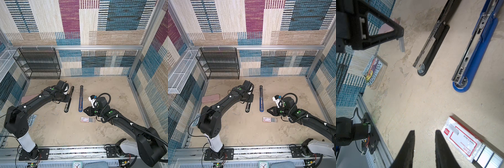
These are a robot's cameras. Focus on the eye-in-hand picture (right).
> How far is it from the fingertips to the staple box at column 460, row 139? Give it in m.
Close to 0.117 meters.
